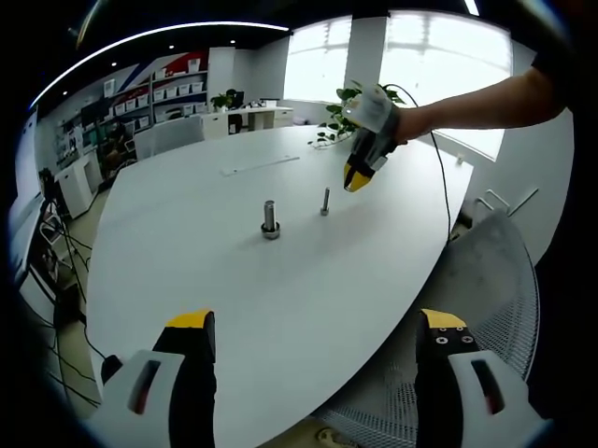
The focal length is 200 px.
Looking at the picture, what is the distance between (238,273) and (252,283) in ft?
0.097

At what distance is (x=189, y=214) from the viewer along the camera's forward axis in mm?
385

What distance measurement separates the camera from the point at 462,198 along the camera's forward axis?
62.2cm

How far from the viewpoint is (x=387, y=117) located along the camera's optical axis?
25.5 centimetres

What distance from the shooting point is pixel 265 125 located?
2.714 metres

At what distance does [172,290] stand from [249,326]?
0.135 metres

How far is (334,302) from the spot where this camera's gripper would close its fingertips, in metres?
0.149

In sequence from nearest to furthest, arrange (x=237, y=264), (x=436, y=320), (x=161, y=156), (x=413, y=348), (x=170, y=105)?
(x=436, y=320)
(x=413, y=348)
(x=237, y=264)
(x=161, y=156)
(x=170, y=105)

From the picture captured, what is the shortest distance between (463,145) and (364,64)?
5.921ft

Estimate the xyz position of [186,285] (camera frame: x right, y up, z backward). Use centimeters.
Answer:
(-18.4, -8.5, -24.7)

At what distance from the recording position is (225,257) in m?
0.301

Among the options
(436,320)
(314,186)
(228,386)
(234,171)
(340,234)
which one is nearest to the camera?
(436,320)

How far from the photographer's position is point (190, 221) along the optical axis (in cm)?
36.5

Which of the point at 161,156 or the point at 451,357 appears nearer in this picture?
the point at 451,357

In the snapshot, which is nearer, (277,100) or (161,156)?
(161,156)

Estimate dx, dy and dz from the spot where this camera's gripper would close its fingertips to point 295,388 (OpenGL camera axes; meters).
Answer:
(-0.018, -0.112, -0.044)

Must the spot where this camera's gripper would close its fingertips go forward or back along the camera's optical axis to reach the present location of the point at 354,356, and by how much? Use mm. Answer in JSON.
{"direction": "forward", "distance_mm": 78}

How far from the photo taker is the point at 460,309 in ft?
0.759

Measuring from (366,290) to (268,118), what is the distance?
3062 mm

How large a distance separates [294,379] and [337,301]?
122 mm

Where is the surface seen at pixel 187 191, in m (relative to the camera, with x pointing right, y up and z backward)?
(-0.336, 0.101, -0.466)

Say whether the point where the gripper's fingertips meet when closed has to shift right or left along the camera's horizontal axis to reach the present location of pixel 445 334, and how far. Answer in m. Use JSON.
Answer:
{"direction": "right", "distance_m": 0.064}

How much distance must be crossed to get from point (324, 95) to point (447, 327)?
3.674m

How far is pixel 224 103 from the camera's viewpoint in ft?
7.784

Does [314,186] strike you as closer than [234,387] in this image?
No

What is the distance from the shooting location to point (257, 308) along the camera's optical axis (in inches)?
9.33

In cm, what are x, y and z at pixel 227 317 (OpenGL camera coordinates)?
(-10.4, -11.4, -21.9)
